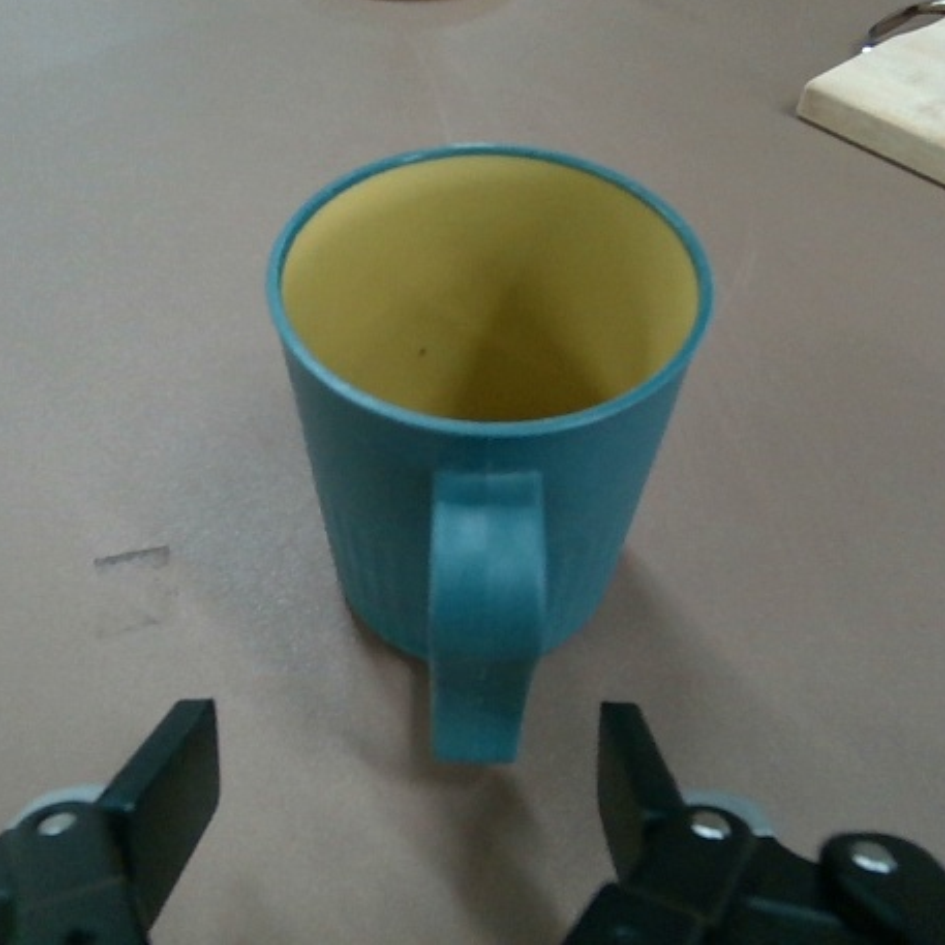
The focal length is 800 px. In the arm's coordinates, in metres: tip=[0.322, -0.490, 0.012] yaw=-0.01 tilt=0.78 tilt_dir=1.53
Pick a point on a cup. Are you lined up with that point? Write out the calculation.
Cup: pixel (493, 491)
Going straight down, the gripper lands at: (410, 794)
Offset right in the picture: about 0.015 m
Offset up in the picture: about 0.020 m
Picture right, in the arm's axes = (cos(yaw), sin(yaw)) = (cos(-0.01), sin(-0.01)) = (1.000, -0.010)
Picture up, in the arm's axes = (-sin(yaw), cos(yaw)) = (0.010, 1.000)
Move = offset right * picture right + offset up * picture up = 0.015 * (1.000, -0.010) + 0.020 * (0.010, 1.000) = (0.015, 0.020) m
New position = tip + move = (0.322, -0.490) + (0.015, 0.020) = (0.337, -0.470) m
Distance to move = sqrt(0.015^2 + 0.020^2) = 0.025 m
Lined up (within 0.02 m)? 0.025 >= 0.02, so no
